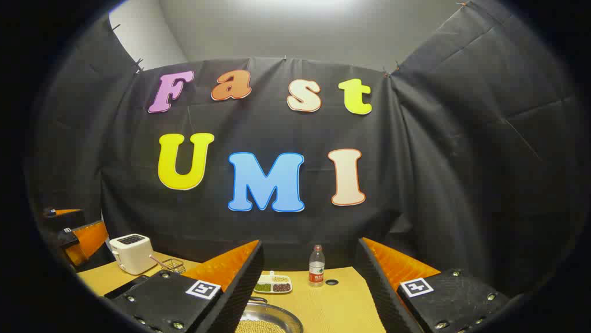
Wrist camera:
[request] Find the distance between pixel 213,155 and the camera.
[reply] 0.838 metres.
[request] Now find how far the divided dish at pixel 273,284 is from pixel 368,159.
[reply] 0.786 metres.
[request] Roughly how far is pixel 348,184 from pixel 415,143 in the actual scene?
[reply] 0.411 metres.
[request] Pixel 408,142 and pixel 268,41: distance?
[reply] 2.149 metres.
